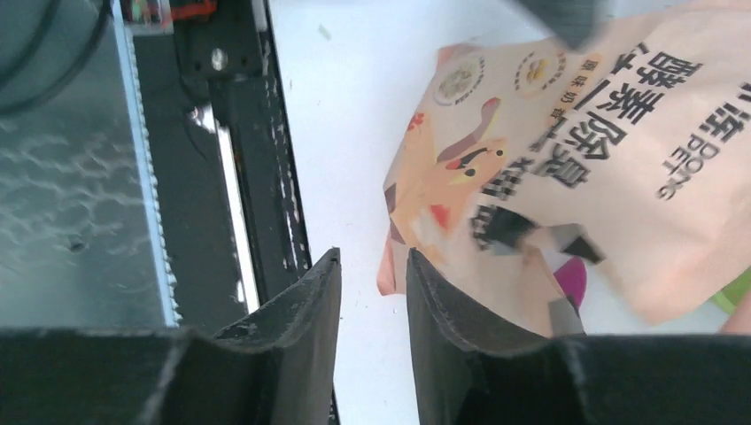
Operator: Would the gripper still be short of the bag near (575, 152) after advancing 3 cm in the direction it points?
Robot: yes
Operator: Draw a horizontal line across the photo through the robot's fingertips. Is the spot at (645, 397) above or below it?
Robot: below
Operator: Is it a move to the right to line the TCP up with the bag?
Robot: yes
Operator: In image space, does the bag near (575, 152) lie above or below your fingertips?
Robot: above
